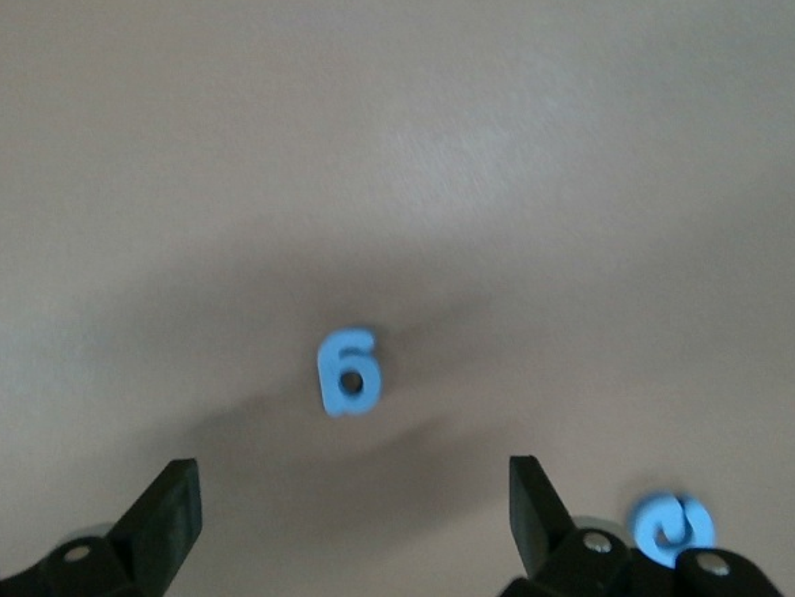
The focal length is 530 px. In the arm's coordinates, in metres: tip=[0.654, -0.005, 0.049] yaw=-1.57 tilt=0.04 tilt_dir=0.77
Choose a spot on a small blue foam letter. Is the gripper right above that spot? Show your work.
Small blue foam letter: pixel (347, 351)
Where the gripper would land: (365, 413)
Gap right in the picture ≈ -0.006 m
Gap up in the picture ≈ 0.026 m
Picture right, in the arm's axes = (cos(yaw), sin(yaw)) = (cos(-1.57), sin(-1.57)) = (0.001, -1.000)
Picture up, in the arm's axes = (-sin(yaw), cos(yaw)) = (1.000, 0.001)
Move = gap right × picture right + gap up × picture up = -0.006 × (0.001, -1.000) + 0.026 × (1.000, 0.001) = (0.026, 0.006) m
Goal = tip + move = (0.654, -0.005) + (0.026, 0.006) = (0.680, 0.001) m
Distance to move = √(0.026² + 0.006²) = 0.027 m
Lined up (within 0.02 m)? 0.027 ≥ 0.02, so no
